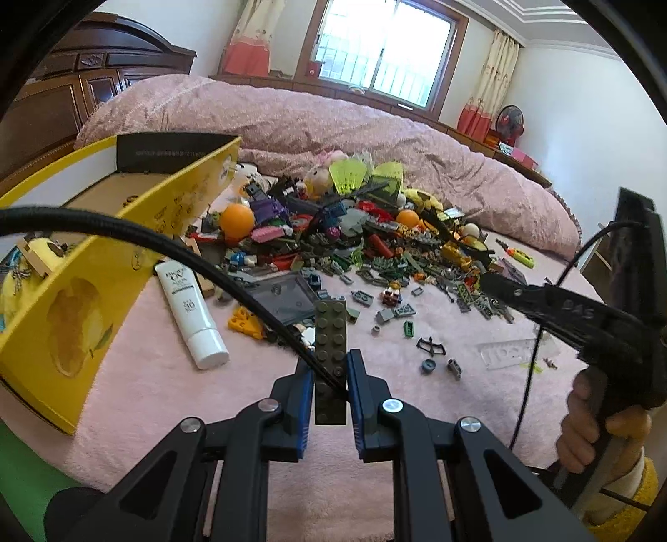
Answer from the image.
Locate a dark green brick and estimate the distance from the camera (m). Don't guess: give "skip" if it isn't shown.
(x=331, y=358), 0.118 m
Report the depth value at the surface at (x=169, y=167).
0.412 m
What's the camera's distance to the surface at (x=407, y=196)?
0.442 m
Locate a rumpled pink quilt and estimate the distance from the camera (m). Don't guess: give "skip" if it isn't shown.
(x=333, y=121), 0.551 m
